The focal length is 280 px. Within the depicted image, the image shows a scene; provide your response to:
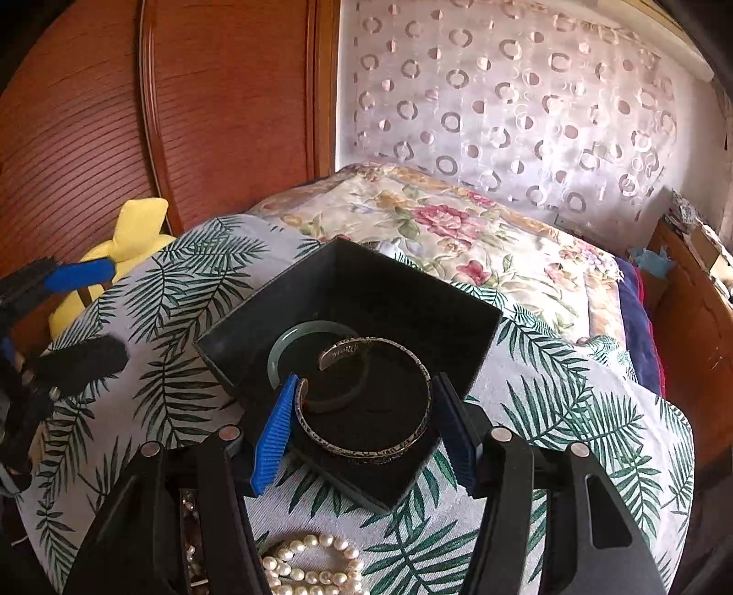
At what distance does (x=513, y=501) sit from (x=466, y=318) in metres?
0.124

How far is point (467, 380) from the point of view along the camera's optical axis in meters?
0.131

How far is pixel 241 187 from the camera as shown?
896 millimetres

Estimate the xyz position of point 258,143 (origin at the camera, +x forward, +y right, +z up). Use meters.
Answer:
(0.859, -0.395, 0.612)

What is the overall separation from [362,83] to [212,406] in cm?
220.9

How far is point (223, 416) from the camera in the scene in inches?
6.25

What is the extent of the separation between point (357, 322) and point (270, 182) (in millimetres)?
1027

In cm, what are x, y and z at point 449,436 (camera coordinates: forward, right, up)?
(8.7, 2.9, -4.4)

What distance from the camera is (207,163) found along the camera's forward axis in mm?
723

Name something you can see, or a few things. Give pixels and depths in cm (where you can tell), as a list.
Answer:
- pale green jade bangle (290, 338)
- patterned metal cuff bangle (367, 446)
- open box (257, 330): 16.8 cm
- palm-leaf cloth (193, 293): 23.9 cm
- pearl strand (312, 568)
- floral quilt (449, 229): 90.8 cm

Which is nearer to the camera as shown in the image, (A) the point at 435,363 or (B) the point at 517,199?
(A) the point at 435,363

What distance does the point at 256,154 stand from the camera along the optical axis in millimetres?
884

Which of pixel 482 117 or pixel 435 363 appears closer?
pixel 435 363

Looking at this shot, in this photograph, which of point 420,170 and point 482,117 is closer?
point 482,117

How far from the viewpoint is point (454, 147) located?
160.6cm

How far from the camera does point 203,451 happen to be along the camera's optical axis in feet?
0.212

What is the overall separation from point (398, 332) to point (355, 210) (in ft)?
2.655

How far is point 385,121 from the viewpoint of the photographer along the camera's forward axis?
171.2cm
